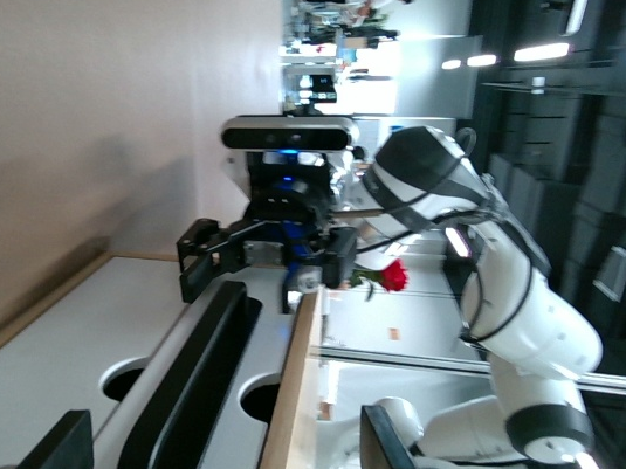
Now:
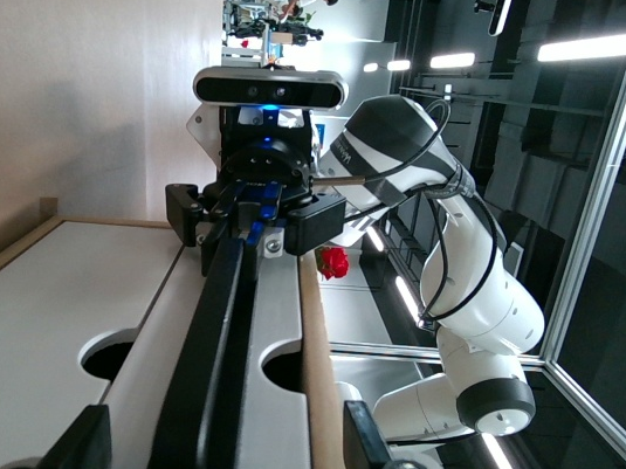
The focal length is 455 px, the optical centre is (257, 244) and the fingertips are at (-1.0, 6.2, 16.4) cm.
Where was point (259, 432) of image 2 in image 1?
[220, 452]
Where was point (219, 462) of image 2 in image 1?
out of view
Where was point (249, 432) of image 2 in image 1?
[213, 451]
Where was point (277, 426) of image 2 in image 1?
[237, 448]
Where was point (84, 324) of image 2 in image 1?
[111, 352]
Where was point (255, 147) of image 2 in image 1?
[274, 188]
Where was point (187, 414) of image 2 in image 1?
[149, 435]
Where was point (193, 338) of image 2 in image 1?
[174, 371]
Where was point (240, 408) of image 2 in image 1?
[210, 431]
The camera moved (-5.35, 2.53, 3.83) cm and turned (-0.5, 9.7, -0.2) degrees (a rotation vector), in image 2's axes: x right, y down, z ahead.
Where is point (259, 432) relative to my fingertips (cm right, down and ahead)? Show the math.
Match in image 1: (220, 452)
Lens distortion: small
Without the rotation = (220, 452) rotated by (0.5, -9.7, 0.2) degrees = (140, 453)
Parallax in x = 140 - 259 = -119 px
Pixels from centre = 140 - 257 = -117 px
Depth = (focal length * move right - pixels from centre * move ahead) / parallax = (455 * (-5.35) - (-117) * 3.83) / (-119) = (-2434.25 - (-448.11)) / (-119) = -1986.14 / (-119) = 16.7 cm
Right of the camera = (x - centre x) * depth / focal length = (259 - 257) * 16.7 / 455 = 0.1 cm
Down from the camera = (y - centre y) * depth / focal length = (432 - 244) * 16.7 / 455 = 6.9 cm
From the fingertips = (right, down, depth) - fingertips = (0.1, 6.9, 16.7) - (-1.0, 6.2, 16.4) = (1.1, 0.7, 0.3) cm
Is that point where the fingertips would close? yes
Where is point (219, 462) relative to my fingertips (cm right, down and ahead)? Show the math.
Match in image 1: out of view, so can't triangulate
Estimated depth ~ 15.0 cm
Right of the camera = (x - centre x) * depth / focal length = (219 - 257) * 15.0 / 455 = -1.3 cm
Down from the camera = (y - centre y) * depth / focal length = (462 - 244) * 15.0 / 455 = 7.2 cm
From the fingertips = (right, down, depth) - fingertips = (-1.3, 7.2, 15.0) - (-1.0, 6.2, 16.4) = (-0.3, 1.0, -1.4) cm
Is that point where the fingertips would close? yes
